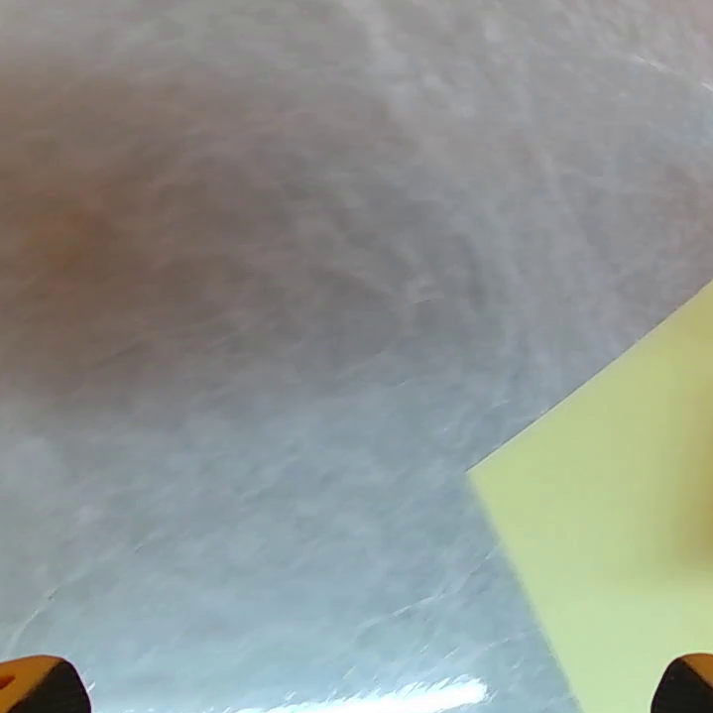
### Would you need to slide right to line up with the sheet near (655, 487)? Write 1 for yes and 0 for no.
1

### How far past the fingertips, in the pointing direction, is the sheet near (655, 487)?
roughly 14.1 cm

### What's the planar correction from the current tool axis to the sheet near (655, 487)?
right by 14.2 cm / down by 8.2 cm

